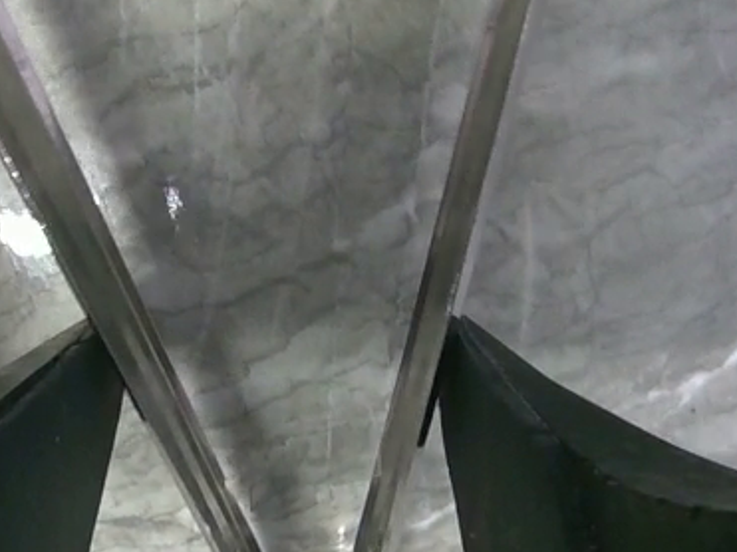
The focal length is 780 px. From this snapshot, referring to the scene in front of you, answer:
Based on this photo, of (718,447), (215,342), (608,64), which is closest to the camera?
(608,64)

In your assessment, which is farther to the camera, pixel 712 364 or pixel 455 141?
pixel 712 364

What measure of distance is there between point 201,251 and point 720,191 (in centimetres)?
9.4

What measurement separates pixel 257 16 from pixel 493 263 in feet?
0.20

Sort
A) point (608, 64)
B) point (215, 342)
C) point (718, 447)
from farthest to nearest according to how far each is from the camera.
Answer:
point (718, 447) → point (215, 342) → point (608, 64)

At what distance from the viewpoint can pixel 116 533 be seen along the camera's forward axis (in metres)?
0.17

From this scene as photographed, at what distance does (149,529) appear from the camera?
0.571 ft

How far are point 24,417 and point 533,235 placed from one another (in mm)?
92

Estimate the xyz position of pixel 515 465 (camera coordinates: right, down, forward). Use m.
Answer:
(0.017, 0.022, 0.095)

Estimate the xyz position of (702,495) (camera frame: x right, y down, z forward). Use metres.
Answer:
(0.027, 0.018, 0.067)

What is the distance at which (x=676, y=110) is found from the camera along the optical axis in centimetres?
13.6

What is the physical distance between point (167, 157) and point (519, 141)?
0.201 feet

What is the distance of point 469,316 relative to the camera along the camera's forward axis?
0.15 meters

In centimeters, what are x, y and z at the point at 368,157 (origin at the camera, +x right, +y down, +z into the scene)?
(0.0, -2.1, 13.6)

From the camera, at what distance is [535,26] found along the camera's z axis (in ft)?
0.42

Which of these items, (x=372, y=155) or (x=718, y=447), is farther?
(x=718, y=447)

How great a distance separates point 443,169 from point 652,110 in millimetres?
36

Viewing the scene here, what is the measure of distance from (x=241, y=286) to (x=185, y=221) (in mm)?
17

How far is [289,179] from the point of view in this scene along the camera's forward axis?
137 mm

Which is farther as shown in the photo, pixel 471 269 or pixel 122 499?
pixel 122 499

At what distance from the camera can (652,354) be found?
16.0cm

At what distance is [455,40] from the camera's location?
0.13 m

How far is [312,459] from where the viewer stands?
0.549 feet
